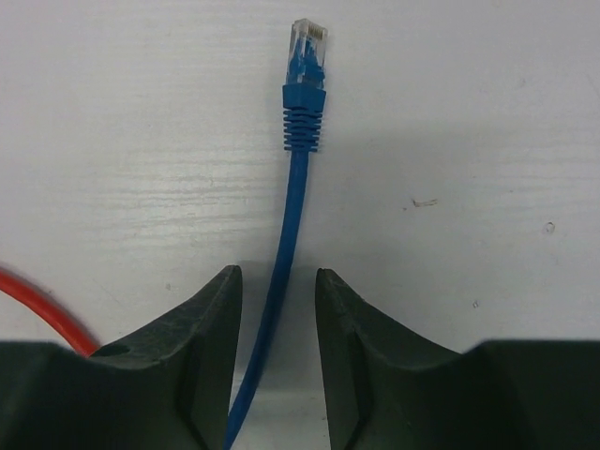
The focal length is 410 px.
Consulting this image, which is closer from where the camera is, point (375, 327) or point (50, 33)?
point (375, 327)

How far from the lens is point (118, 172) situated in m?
0.148

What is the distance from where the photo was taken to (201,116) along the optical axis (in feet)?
0.481

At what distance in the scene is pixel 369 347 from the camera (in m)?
0.074

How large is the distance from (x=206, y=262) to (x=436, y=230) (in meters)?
0.085

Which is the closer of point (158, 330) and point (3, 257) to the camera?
point (158, 330)

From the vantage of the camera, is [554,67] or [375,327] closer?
[375,327]

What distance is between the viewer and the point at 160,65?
14.5cm

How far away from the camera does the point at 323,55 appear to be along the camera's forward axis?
0.477 ft

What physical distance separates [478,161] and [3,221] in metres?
0.178

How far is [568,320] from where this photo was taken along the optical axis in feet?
0.500

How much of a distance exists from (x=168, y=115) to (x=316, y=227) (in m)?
0.068

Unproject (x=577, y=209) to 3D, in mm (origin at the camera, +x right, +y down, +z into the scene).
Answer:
(101, -6, 150)

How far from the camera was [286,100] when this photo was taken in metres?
0.139

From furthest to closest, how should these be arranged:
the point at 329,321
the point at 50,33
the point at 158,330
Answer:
the point at 50,33, the point at 329,321, the point at 158,330

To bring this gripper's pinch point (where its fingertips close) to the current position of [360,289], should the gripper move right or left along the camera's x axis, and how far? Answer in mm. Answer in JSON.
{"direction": "right", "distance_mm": 31}

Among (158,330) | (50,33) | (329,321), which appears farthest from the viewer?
(50,33)

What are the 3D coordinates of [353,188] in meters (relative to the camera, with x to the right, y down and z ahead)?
(0.019, -0.013, 0.149)

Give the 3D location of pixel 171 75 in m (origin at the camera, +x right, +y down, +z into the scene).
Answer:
(-0.047, -0.054, 0.146)

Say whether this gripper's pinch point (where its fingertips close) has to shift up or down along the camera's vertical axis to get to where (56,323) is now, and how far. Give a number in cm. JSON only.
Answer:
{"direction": "down", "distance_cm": 1.9}

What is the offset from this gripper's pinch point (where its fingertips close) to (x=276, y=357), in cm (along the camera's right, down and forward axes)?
(0.0, 3.2, 0.3)

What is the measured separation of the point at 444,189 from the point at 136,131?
0.375 ft

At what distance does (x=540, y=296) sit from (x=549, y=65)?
0.274ft

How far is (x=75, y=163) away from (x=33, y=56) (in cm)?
4.2

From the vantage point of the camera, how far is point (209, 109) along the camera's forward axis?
0.481 ft

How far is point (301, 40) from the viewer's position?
0.138 m

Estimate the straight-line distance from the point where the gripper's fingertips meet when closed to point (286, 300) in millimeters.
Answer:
11
